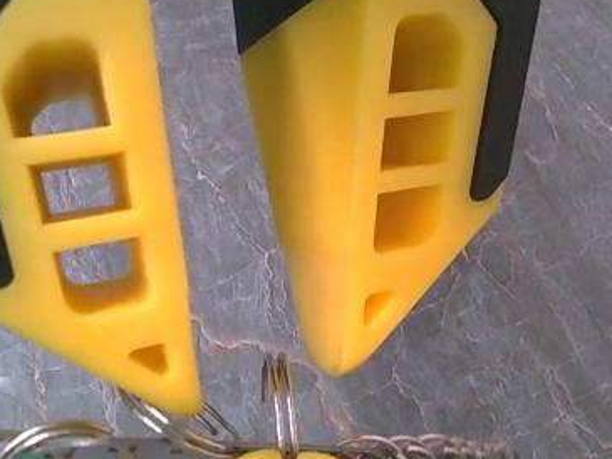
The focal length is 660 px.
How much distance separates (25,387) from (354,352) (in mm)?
183

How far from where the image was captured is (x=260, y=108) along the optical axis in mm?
123

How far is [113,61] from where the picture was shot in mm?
72

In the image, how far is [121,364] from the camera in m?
0.09

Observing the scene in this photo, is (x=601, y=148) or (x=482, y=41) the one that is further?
(x=601, y=148)

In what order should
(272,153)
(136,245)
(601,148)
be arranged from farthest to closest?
(601,148) > (272,153) > (136,245)

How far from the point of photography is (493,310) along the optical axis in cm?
28.6

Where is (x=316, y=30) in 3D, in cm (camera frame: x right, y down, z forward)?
(0.1, -2.9, 9.6)

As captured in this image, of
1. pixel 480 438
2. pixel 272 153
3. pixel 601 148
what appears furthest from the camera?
pixel 601 148

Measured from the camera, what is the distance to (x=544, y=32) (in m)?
0.38

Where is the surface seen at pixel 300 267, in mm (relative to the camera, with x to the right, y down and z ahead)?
(-1, 7, 113)

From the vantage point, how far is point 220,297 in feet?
0.89

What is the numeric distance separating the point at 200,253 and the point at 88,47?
21.3cm

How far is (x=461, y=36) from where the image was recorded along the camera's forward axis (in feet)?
0.29

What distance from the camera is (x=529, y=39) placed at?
0.09m

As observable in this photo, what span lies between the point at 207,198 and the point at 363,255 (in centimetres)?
20.7

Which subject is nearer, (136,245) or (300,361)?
(136,245)

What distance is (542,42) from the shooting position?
37.7 cm

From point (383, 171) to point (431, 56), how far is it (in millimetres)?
18

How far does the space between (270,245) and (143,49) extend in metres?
0.22

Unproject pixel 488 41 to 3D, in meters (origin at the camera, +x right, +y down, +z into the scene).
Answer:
(0.025, -0.026, 0.089)

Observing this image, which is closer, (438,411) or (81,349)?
(81,349)

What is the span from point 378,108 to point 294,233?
34 millimetres
